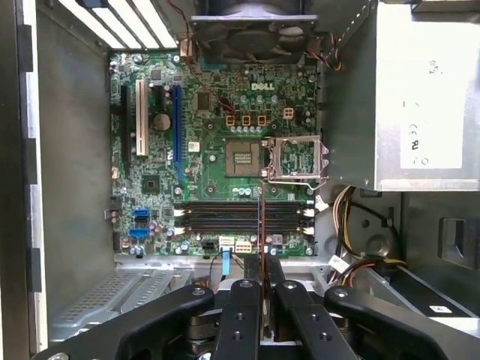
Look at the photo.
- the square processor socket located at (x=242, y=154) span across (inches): 1.6
